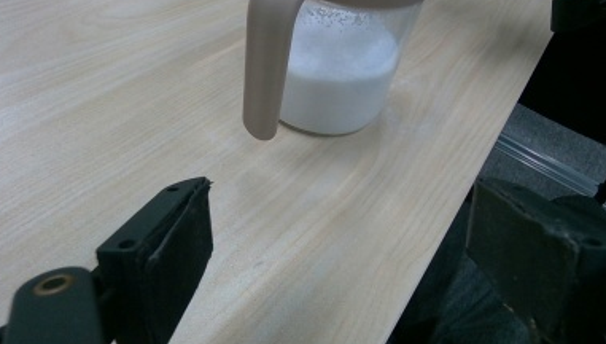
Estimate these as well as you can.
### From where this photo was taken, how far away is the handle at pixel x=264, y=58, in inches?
Around 5.0 inches

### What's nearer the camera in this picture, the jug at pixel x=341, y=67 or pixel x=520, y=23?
The jug at pixel x=341, y=67

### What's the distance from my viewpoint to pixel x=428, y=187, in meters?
Around 0.184 meters

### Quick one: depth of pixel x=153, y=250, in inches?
Around 2.7 inches

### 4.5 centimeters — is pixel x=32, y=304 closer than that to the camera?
No

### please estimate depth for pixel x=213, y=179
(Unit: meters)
Around 0.169 meters

